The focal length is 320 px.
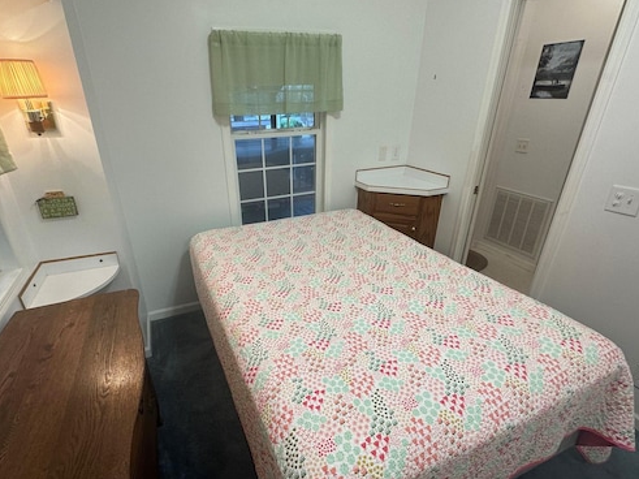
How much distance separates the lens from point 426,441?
0.83m

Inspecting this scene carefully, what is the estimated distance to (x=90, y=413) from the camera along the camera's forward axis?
2.72 feet

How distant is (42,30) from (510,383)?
2402 mm

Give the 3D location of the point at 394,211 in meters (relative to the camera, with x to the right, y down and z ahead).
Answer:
(0.59, -0.21, 2.68)

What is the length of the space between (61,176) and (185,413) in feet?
4.78

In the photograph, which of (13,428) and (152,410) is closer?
(13,428)

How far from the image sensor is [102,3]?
172cm

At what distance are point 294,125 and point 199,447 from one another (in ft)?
7.20

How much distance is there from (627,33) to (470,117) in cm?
88

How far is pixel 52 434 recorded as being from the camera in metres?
0.76

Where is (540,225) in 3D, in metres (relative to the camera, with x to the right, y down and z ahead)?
(1.96, -0.11, 3.10)

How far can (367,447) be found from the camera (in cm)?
79

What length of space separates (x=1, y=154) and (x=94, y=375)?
1.20m

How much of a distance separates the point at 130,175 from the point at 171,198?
29 centimetres

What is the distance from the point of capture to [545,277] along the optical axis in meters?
1.99

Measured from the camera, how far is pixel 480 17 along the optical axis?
2.25m

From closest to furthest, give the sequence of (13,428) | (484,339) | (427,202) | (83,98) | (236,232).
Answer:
(13,428) < (484,339) < (83,98) < (236,232) < (427,202)

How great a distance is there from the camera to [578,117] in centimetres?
278

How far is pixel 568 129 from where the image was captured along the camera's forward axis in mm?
2845

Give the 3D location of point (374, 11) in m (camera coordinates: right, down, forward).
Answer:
(0.37, -1.62, 2.44)

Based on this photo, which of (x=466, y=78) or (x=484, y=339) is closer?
(x=484, y=339)

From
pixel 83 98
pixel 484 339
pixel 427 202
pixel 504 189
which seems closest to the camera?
pixel 484 339

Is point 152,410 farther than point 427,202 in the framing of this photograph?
No
